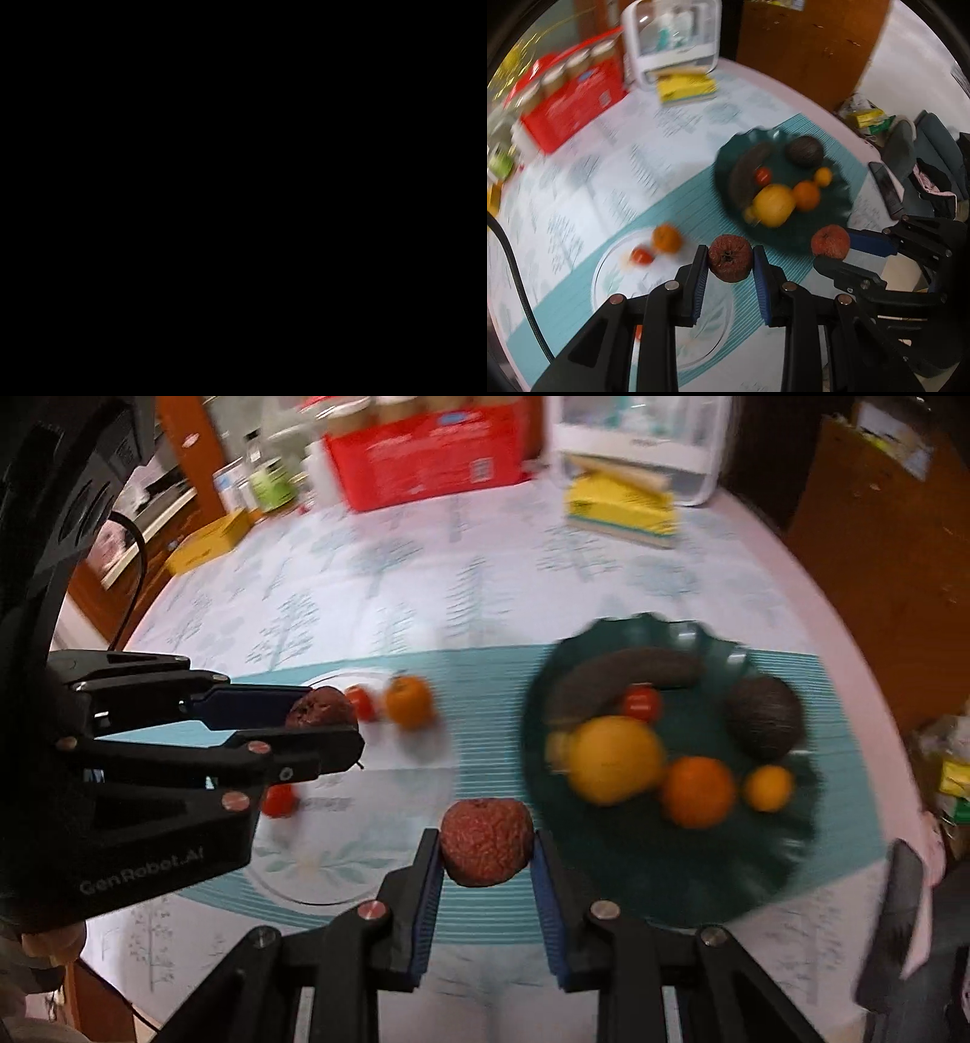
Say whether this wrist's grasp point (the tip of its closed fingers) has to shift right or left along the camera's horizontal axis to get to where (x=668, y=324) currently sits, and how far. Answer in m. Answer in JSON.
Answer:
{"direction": "left", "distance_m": 0.022}

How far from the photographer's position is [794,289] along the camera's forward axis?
75mm

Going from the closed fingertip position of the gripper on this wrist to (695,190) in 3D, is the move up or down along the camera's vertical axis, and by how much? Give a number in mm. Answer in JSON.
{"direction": "up", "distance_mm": 56}

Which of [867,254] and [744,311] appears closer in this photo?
[744,311]

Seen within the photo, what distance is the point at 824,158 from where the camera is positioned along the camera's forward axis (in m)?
0.315

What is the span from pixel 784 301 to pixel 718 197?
187 mm

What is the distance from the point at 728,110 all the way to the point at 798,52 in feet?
5.267

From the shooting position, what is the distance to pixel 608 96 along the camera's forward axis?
1.137 ft

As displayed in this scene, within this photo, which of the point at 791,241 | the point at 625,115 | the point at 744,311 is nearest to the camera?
the point at 744,311

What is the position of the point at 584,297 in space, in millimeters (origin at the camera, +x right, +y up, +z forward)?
(-208, -136, 184)

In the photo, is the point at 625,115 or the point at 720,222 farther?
the point at 625,115

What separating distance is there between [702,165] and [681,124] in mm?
119

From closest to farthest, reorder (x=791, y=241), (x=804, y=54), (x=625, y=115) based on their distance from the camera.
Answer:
(x=791, y=241), (x=625, y=115), (x=804, y=54)

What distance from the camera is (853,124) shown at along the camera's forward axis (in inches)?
44.86

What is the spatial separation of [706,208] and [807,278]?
0.589 ft

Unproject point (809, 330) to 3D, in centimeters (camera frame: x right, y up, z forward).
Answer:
(3.0, -4.6, 5.1)

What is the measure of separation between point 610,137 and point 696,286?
0.387 metres

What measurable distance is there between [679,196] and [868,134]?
1.582 metres

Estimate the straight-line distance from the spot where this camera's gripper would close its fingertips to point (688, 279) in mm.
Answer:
47

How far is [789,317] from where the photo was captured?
6.5cm

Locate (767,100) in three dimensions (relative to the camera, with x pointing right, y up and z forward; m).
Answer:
(0.106, 0.271, 0.423)

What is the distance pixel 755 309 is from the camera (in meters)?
0.209

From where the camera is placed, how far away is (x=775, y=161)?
31.3cm

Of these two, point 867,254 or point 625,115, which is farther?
point 625,115

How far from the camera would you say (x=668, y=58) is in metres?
0.348

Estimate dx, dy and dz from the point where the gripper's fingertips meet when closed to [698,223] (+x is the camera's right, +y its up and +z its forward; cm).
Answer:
(-4.0, 0.7, 12.6)

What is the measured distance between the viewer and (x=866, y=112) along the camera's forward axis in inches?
39.46
